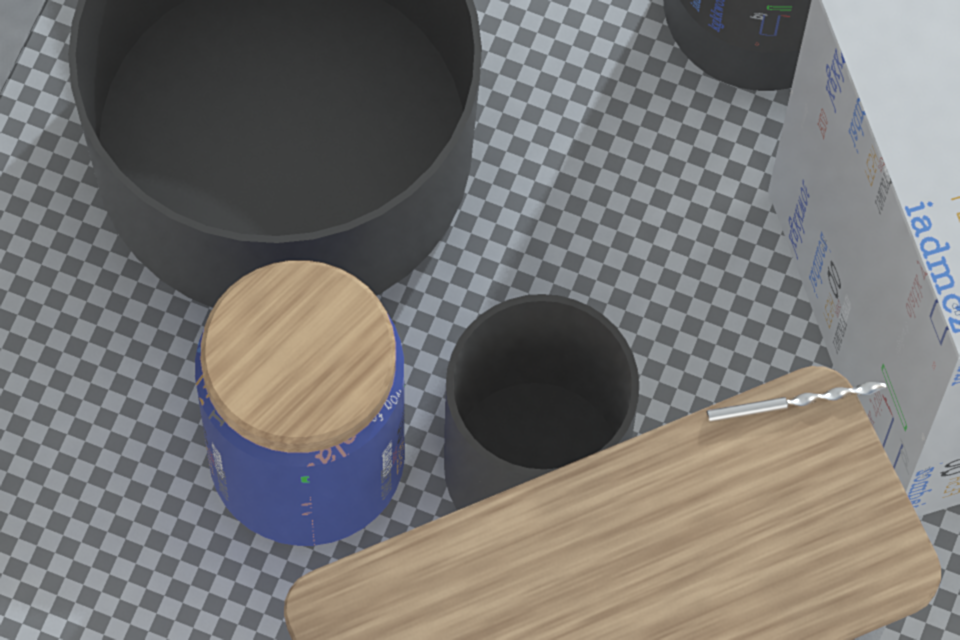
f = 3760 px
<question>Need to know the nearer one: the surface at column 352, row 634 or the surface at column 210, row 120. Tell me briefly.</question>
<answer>Should be the surface at column 352, row 634.</answer>
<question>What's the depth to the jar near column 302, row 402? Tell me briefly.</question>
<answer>Estimated at 4.8 ft.</answer>
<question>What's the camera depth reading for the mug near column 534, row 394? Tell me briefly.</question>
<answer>5.2 ft or so.</answer>
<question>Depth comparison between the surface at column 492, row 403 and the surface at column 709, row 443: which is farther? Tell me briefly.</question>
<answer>The surface at column 492, row 403 is the more distant one.</answer>
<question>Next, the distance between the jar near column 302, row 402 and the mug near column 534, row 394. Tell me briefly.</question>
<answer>Around 0.5 ft, point to point.</answer>
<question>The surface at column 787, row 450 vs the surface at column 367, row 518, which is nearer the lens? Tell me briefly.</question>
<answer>That would be the surface at column 787, row 450.</answer>
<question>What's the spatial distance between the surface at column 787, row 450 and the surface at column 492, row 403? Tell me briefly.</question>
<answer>It's about 0.9 ft.</answer>
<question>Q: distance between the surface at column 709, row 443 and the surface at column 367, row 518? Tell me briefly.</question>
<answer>The distance is about 0.9 ft.</answer>
